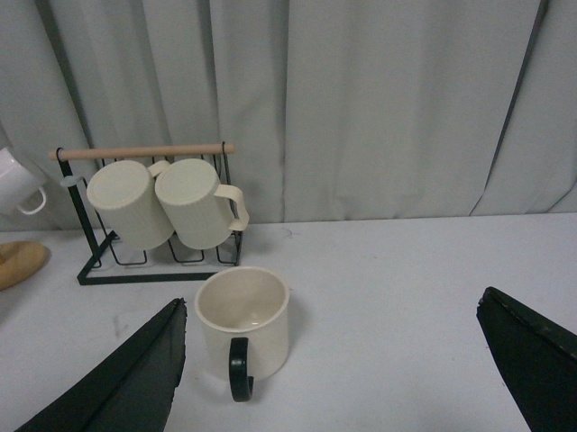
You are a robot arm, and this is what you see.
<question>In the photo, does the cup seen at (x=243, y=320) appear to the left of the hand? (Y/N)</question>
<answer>Y.</answer>
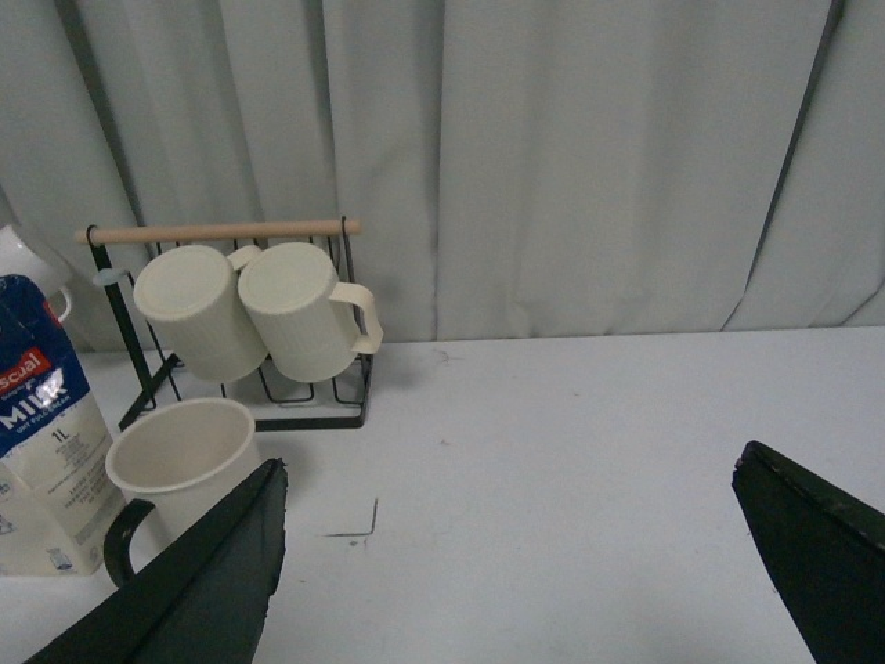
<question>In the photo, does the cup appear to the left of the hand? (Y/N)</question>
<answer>Y.</answer>
